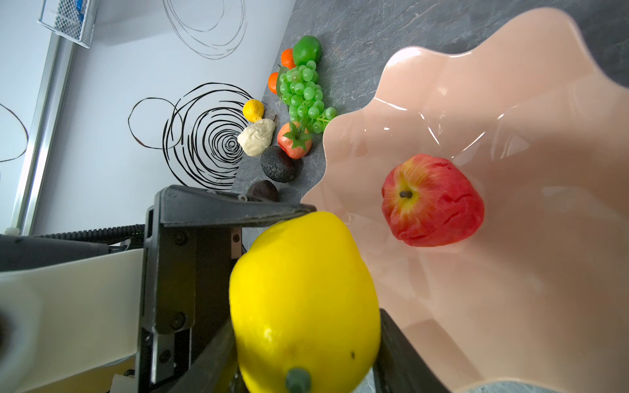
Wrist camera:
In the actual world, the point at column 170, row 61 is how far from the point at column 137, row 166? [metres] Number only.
0.260
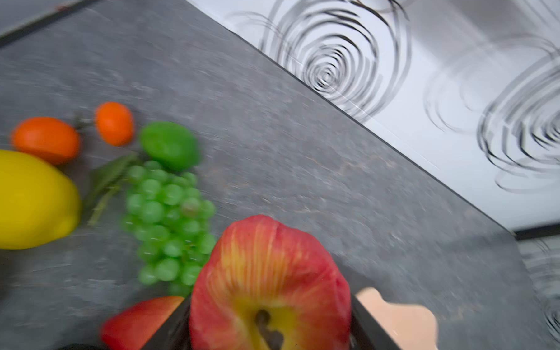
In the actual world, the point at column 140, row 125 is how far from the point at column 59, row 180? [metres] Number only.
0.115
